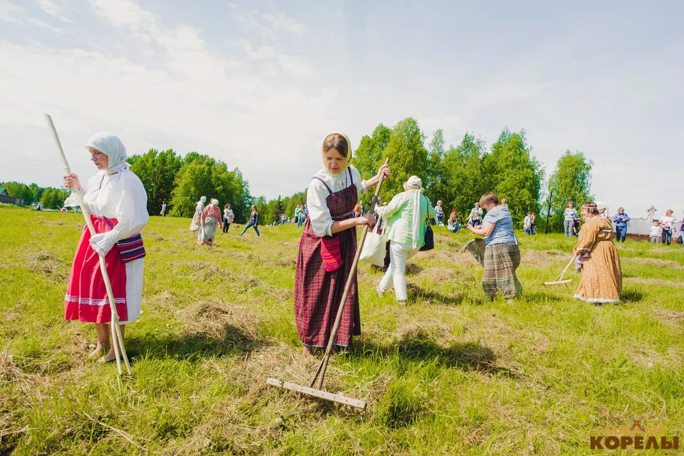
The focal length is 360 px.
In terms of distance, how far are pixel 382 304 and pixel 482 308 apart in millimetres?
1689

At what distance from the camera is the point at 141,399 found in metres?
2.90

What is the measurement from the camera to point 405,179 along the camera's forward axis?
1542 inches

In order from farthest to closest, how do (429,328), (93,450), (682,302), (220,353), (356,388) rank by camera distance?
1. (682,302)
2. (429,328)
3. (220,353)
4. (356,388)
5. (93,450)

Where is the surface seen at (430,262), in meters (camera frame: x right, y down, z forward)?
(2.64, 1.04, 10.67)

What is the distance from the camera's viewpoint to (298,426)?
9.11ft

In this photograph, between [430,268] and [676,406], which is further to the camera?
[430,268]

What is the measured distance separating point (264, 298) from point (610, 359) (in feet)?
16.0

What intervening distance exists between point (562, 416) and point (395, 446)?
5.04 ft

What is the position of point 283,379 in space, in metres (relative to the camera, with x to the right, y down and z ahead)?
(-0.52, 1.35, 3.18)

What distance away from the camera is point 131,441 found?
249 cm

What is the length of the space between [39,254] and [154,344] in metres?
5.95

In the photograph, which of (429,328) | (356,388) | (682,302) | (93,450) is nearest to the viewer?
(93,450)

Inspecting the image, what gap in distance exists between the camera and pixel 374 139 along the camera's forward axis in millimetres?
45531

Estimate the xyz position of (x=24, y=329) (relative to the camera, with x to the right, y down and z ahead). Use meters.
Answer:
(-3.60, 1.15, 4.05)

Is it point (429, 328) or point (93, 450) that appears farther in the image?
point (429, 328)

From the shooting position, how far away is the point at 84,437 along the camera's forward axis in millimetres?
2529

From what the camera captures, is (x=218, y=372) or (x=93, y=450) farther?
(x=218, y=372)

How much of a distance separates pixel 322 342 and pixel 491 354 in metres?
1.99

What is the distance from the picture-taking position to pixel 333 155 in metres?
3.42

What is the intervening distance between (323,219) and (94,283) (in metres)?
2.26

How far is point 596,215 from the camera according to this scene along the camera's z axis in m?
7.41

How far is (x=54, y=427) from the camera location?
250 cm
